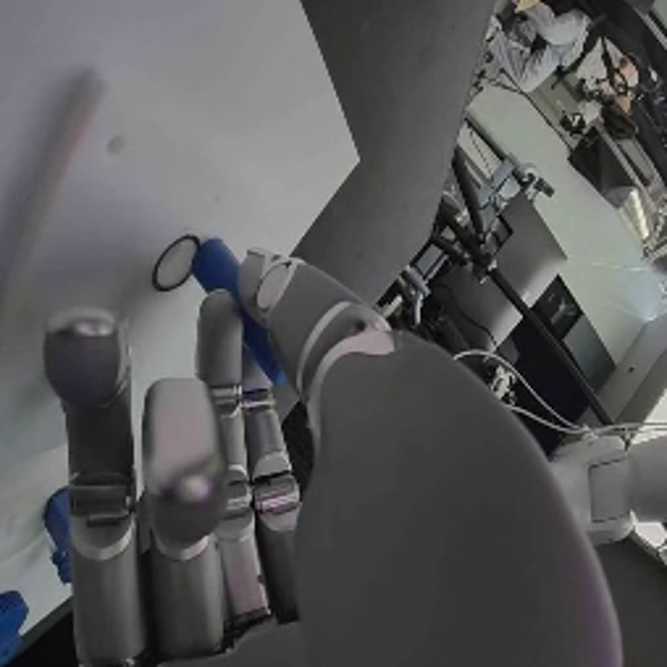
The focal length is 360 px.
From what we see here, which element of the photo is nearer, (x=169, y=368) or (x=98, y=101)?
(x=98, y=101)

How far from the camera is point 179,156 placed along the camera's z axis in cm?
10.1

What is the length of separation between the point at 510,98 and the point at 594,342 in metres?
1.857

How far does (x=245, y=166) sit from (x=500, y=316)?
1.607 metres

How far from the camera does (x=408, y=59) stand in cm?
18.2

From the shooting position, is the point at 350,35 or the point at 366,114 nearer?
the point at 350,35

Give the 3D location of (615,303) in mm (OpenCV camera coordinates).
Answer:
(2543, -324, 2629)

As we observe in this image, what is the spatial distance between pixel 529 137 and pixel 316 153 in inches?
128.63

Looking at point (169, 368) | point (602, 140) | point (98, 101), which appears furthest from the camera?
point (602, 140)

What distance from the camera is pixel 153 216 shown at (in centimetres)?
10.5

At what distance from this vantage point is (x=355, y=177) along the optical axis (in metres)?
0.239

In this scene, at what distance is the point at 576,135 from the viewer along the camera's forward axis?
2497 millimetres

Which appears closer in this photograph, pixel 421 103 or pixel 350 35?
pixel 350 35

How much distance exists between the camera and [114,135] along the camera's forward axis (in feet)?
0.252

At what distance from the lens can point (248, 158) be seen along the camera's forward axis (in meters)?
0.130

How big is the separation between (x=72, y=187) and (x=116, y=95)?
0.068 ft

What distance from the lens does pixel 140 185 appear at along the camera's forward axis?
3.66 inches

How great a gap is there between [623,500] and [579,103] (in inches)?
125.31

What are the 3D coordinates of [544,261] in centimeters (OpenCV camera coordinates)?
(95.3, -29.3, 144.8)

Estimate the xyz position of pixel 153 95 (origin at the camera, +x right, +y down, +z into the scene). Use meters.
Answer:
(-0.046, -0.052, 0.080)

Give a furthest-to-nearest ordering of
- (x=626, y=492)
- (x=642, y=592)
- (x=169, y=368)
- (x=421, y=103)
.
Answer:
(x=642, y=592)
(x=626, y=492)
(x=421, y=103)
(x=169, y=368)

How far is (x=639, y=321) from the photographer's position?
102.01 inches

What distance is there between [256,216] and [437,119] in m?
0.204
